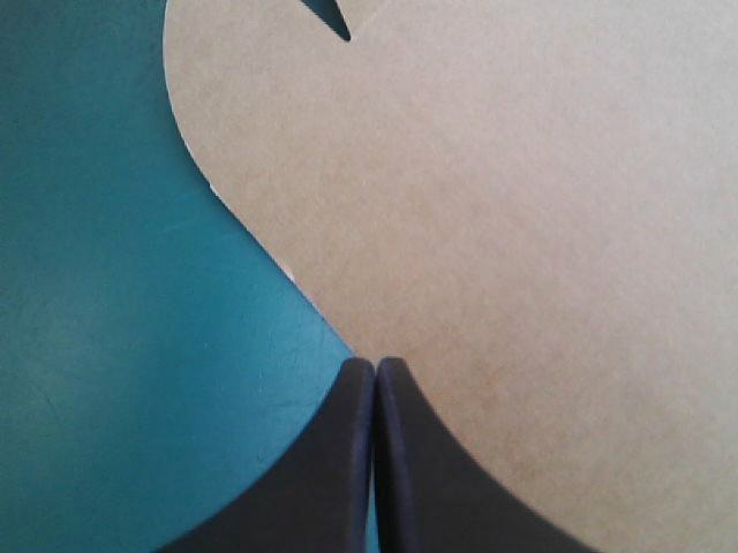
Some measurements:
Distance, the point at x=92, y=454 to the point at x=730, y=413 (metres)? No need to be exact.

The actual distance between the point at x=92, y=454 and the point at x=730, y=413 is close to 0.28 m.

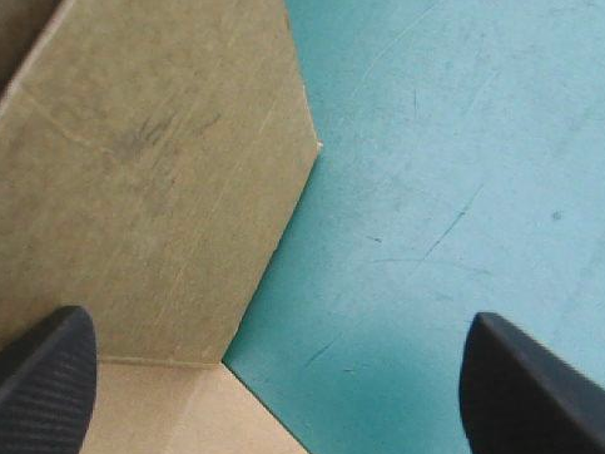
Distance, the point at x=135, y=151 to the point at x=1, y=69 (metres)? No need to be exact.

The actual distance between the point at x=135, y=151 and the point at x=1, y=69 is close to 0.04 m.

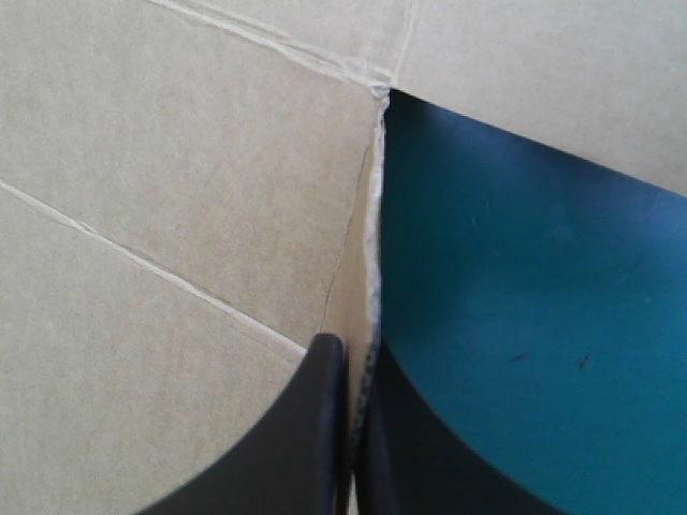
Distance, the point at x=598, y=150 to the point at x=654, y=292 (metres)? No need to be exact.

The actual distance between the point at x=598, y=150 and the point at x=654, y=292 is close to 0.04 m.

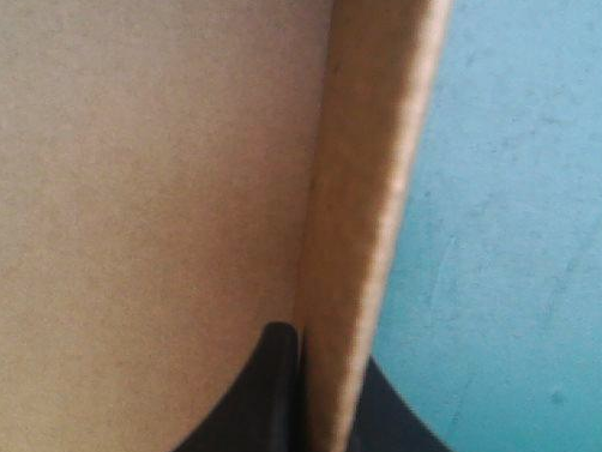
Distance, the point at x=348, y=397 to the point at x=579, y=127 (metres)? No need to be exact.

The actual distance between the point at x=348, y=397 and the point at x=579, y=127 is close to 0.15 m.

